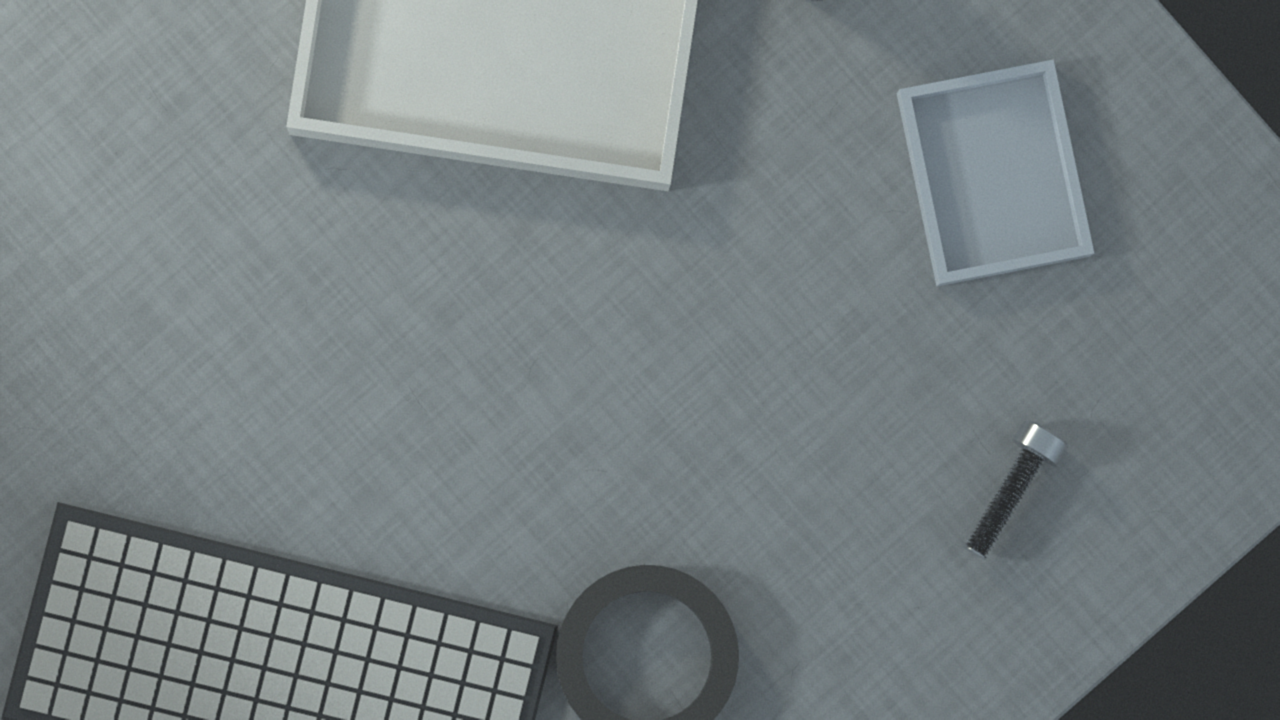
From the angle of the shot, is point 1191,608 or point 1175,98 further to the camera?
point 1191,608

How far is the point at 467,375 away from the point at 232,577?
18.2 cm

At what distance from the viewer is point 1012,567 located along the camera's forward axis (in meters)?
2.228

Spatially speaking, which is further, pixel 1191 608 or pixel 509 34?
pixel 1191 608

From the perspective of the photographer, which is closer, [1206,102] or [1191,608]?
[1206,102]

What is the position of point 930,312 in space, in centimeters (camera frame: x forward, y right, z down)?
(224.0, 17.2, -2.8)

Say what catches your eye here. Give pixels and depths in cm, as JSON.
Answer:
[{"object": "keyboard", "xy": [253, 637], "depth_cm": 219.3}, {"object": "bolt", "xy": [1016, 483], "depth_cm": 221.2}]

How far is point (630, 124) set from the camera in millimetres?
2241

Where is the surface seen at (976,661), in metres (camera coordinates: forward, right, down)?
(2.223, 0.198, 0.178)

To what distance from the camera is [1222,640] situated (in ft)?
10.317

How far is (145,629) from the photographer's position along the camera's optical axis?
2.192m

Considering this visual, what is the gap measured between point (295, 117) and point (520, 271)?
0.161 m

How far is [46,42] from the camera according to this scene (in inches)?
88.07

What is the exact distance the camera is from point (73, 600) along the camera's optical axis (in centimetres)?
219.2

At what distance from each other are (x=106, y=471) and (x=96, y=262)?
0.124m

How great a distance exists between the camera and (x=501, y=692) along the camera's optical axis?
86.55 inches

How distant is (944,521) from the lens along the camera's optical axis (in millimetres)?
2229

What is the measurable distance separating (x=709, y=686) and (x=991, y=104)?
0.386m
